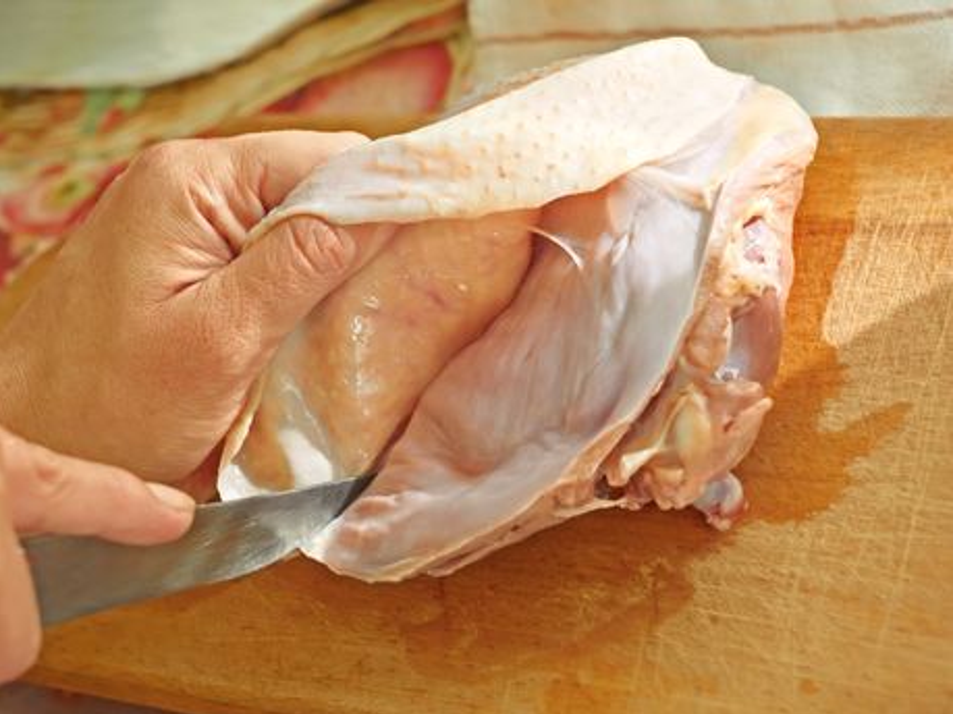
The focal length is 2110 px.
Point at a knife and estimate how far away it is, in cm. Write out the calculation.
Location: (181, 559)
Opposite edges: (36, 588), (372, 476)
Apparent size = sqrt((372 - 36)^2 + (588 - 476)^2) = 354 px
Real size: about 9.4 cm
Distance = focal length * real size / apparent size = 2110 * 9.4 / 354 = 56.0 cm
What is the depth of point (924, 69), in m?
0.707
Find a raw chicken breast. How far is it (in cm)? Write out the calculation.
Location: (545, 326)
Opposite edges: (308, 546), (790, 102)
Apparent size = sqrt((790 - 308)^2 + (546 - 102)^2) = 655 px
Real size: about 18.6 cm
Distance = focal length * real size / apparent size = 2110 * 18.6 / 655 = 59.9 cm
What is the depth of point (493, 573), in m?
0.625
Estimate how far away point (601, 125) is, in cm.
59.0
